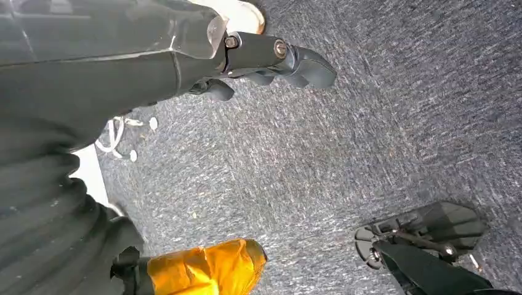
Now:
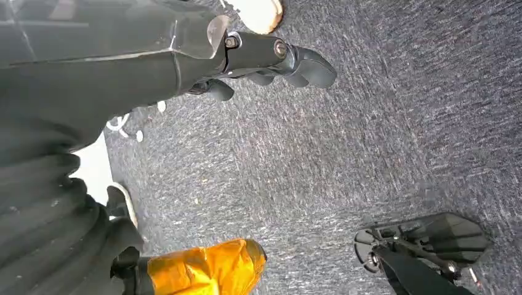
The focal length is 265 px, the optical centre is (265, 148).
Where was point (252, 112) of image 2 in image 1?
[243, 121]
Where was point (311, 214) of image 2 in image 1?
[309, 217]
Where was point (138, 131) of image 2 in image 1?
[132, 150]
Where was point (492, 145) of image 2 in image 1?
[477, 131]
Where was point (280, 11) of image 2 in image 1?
[262, 22]
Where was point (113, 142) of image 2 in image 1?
[107, 165]
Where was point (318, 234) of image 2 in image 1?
[318, 236]
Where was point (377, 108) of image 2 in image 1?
[363, 106]
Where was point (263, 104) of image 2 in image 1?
[253, 112]
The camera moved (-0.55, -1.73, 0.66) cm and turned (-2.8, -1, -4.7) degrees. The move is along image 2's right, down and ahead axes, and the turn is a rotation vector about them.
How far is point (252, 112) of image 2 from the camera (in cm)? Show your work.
Same point in image 1: (243, 121)
Lens distortion: small
With the camera's turn undone = (243, 121) rotated by (2.8, 1, 4.7) degrees = (250, 106)
Shift in y = 106 - 112 = -6 px, too small to triangulate
Estimated depth ~ 75.8 cm
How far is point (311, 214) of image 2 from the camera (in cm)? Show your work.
Same point in image 1: (309, 217)
Lens distortion: small
With the camera's turn undone = (309, 217) rotated by (2.8, 1, 4.7) degrees = (308, 207)
Shift in y = 207 - 214 = -7 px, too small to triangulate
Estimated depth ~ 66.6 cm
